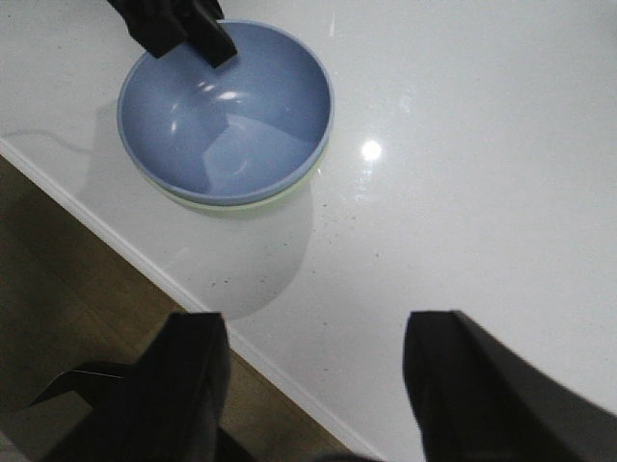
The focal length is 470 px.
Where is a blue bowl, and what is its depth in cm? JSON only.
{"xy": [227, 107], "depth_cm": 35.9}
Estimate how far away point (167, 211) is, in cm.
34.5
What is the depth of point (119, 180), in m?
0.354
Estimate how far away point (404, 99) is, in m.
0.393
